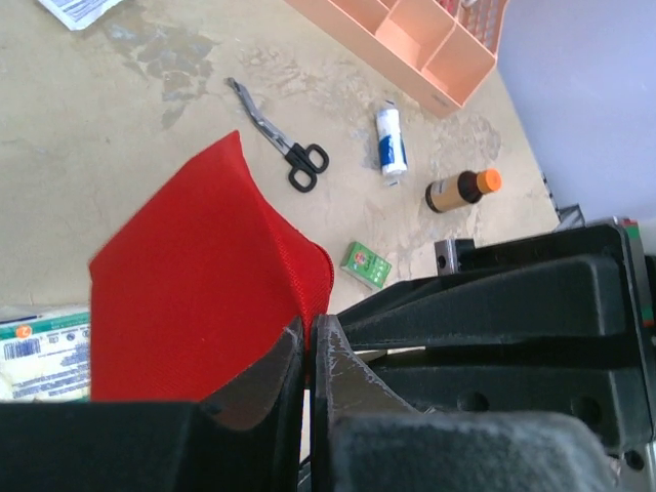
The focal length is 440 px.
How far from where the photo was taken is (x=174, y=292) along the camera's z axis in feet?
0.630

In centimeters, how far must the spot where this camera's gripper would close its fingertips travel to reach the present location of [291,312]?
1.2

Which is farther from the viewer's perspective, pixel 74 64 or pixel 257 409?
pixel 74 64

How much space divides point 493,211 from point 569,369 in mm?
607

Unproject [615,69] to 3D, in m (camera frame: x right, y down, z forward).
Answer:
(0.438, -0.269, 0.654)

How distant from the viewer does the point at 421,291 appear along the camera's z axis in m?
0.185

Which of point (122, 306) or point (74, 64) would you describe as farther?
point (74, 64)

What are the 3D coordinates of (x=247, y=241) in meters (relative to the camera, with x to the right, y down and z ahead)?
(-0.032, -0.002, 0.179)

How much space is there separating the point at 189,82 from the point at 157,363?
1.150 ft

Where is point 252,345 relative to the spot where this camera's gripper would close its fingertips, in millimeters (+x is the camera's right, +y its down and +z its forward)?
(-24, 11, 15)

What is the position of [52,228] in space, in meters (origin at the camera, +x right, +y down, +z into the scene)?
(-0.230, -0.015, 0.372)

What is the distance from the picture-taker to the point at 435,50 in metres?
0.577

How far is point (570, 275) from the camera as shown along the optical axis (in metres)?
0.118

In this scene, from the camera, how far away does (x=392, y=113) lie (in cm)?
55.9

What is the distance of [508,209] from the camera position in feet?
2.318

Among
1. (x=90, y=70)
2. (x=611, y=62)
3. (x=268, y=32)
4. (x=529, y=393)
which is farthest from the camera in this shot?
(x=611, y=62)

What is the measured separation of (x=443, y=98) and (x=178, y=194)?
0.486m

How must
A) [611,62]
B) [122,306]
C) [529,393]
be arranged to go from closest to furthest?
[529,393] → [122,306] → [611,62]

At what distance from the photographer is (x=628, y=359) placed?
0.378 feet

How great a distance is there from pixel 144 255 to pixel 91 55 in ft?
0.969

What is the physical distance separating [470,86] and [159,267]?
547 millimetres

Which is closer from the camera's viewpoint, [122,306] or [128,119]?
[122,306]

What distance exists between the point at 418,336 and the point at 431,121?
1.802ft

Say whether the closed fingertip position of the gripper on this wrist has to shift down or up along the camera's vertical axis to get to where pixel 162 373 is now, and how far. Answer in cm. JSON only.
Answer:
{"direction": "down", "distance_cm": 2.6}

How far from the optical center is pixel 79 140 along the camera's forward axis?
1.286 feet

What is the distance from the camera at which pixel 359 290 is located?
0.527 meters

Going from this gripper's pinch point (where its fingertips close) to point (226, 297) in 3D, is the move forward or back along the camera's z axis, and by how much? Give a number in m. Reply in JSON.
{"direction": "forward", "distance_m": 0.029}
